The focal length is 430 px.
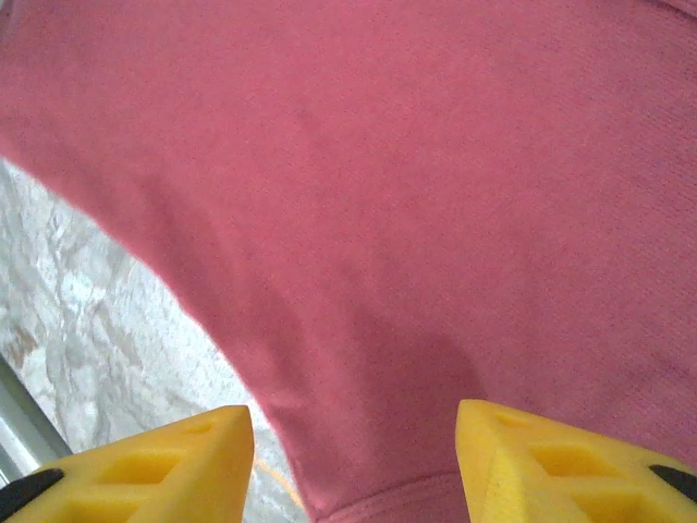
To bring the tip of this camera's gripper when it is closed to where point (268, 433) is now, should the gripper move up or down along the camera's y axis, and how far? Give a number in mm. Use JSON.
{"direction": "down", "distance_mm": 30}

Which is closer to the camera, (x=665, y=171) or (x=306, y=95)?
(x=665, y=171)

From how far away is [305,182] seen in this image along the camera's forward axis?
0.551ft

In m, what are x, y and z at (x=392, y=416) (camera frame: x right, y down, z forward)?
(0.015, 0.055, 0.150)

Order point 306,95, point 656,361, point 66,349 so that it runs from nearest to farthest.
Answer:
point 656,361
point 306,95
point 66,349

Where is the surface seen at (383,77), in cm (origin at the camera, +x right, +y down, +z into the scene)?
(1.3, -7.1, 16.4)

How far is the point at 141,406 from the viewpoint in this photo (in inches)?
7.05

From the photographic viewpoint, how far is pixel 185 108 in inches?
7.41

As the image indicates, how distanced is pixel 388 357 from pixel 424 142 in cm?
8.0

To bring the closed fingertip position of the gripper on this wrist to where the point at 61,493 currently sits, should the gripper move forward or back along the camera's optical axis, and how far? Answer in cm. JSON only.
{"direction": "back", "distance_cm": 3.4}

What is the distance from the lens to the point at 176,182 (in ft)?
0.608

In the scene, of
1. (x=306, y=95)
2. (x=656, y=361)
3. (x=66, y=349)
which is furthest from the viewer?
(x=66, y=349)

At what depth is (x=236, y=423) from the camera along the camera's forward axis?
0.274 ft

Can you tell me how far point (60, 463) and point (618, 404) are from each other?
0.482ft

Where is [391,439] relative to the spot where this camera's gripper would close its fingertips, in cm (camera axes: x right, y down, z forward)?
(1.4, 2.7, 5.6)

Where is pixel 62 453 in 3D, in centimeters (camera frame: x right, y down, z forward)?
(-12.8, 8.6, 18.8)

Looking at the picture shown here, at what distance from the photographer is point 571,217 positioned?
0.142 metres

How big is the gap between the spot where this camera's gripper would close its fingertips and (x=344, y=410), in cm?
6.5

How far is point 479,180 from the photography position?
5.94 inches

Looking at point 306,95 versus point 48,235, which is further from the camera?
point 48,235

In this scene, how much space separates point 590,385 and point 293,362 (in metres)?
0.102

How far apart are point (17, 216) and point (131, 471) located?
0.196 m

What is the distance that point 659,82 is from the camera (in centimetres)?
13.9

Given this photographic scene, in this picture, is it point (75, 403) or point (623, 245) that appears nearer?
point (623, 245)

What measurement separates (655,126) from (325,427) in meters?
0.153

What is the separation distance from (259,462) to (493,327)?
10.2cm

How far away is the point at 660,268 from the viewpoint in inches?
5.26
